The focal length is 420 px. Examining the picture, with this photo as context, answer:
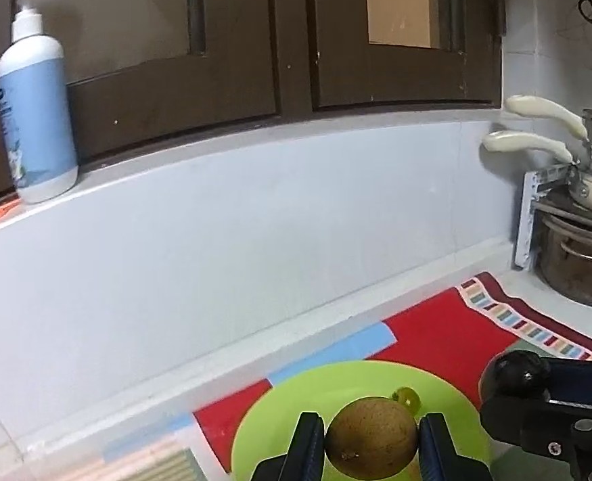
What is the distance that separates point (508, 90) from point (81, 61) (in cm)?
60.2

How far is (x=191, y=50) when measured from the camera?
38.2 centimetres

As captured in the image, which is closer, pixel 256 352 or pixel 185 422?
pixel 185 422

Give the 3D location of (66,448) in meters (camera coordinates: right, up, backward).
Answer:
(-0.229, -0.180, -0.316)

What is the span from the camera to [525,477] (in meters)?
0.259

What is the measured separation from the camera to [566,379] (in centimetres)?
12.6

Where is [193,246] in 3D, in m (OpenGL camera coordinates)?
(-0.090, -0.003, -0.361)

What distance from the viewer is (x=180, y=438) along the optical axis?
1.160 ft

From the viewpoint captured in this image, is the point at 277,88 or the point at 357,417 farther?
the point at 277,88

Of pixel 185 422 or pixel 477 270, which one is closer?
pixel 185 422

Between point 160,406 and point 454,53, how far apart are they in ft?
1.905

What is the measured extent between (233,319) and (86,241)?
0.164 meters

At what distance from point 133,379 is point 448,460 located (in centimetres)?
34.3

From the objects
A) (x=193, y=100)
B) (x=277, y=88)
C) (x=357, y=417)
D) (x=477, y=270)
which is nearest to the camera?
(x=357, y=417)

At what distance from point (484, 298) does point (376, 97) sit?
0.990 ft

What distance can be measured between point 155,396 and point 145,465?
68mm

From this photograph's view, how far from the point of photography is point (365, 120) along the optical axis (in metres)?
0.449

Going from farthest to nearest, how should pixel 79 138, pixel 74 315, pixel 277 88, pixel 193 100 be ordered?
pixel 277 88 → pixel 193 100 → pixel 79 138 → pixel 74 315

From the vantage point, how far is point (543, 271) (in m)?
0.551

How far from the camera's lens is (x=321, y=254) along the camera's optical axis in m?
0.432

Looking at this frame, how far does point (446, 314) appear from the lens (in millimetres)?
488

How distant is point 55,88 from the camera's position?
27.5cm

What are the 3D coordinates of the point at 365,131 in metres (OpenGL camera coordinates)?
(0.067, 0.114, -0.415)
